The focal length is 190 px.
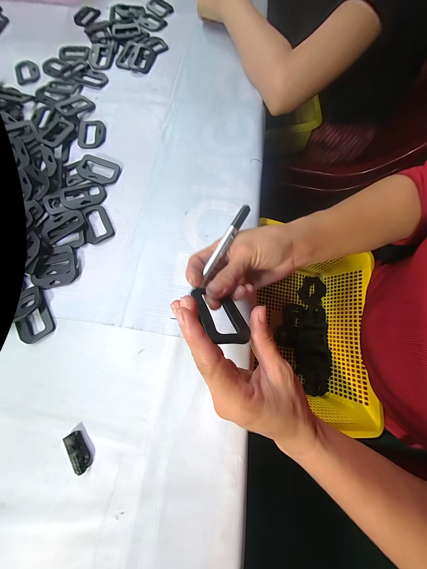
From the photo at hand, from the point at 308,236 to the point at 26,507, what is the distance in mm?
392

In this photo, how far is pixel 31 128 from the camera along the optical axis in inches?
12.76

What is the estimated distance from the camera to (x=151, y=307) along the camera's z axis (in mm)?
250

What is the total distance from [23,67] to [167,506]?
0.747 metres

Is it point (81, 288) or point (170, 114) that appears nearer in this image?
point (81, 288)

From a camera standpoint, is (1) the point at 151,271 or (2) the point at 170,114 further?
(2) the point at 170,114

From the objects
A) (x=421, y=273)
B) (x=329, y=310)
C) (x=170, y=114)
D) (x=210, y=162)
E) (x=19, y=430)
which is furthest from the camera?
(x=329, y=310)

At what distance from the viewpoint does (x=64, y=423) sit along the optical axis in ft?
0.705

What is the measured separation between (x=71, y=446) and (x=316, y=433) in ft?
0.791

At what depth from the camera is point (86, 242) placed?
0.901 feet

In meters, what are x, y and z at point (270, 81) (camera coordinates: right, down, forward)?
(0.094, -0.337, 0.319)

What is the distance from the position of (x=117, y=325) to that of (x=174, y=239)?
0.447 ft

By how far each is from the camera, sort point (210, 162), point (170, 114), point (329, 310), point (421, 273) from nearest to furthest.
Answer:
point (421, 273)
point (210, 162)
point (170, 114)
point (329, 310)

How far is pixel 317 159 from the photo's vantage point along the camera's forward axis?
578 millimetres

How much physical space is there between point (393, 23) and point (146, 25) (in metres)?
0.520

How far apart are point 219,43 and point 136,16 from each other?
19.7 cm

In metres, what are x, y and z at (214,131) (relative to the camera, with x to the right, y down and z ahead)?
(0.002, -0.262, 0.329)

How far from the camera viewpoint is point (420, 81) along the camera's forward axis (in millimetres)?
472

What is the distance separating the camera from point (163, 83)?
1.185 ft

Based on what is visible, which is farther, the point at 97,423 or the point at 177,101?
the point at 177,101

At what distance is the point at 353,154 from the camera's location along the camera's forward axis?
0.566 m

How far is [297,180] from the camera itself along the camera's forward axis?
21.82 inches

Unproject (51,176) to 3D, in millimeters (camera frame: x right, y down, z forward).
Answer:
(-252, -167, 299)
